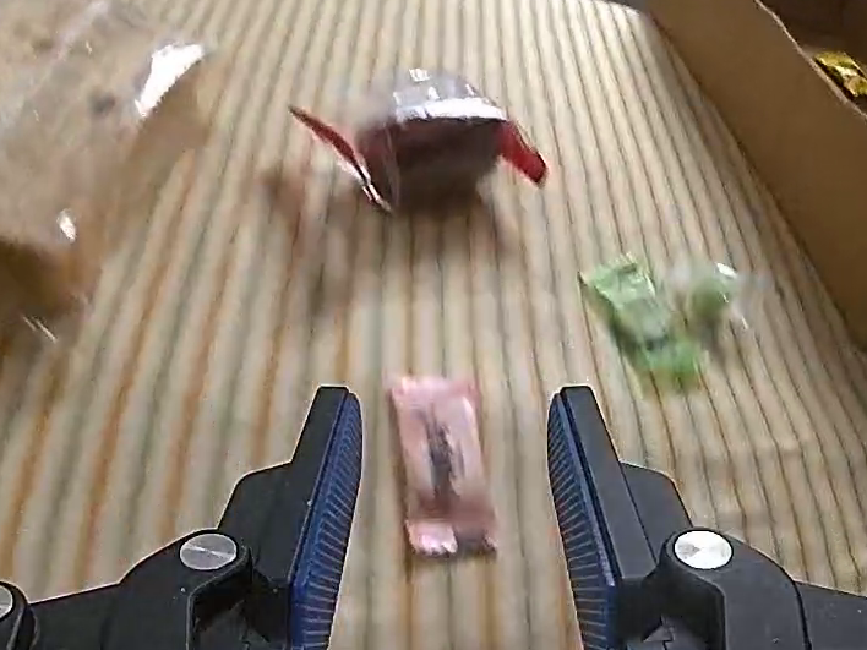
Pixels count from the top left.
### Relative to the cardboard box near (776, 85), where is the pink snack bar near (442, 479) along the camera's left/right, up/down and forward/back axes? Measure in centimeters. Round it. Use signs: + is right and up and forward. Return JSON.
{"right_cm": -14, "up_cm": -12, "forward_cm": -12}

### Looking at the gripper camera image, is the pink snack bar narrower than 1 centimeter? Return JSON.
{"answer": false}

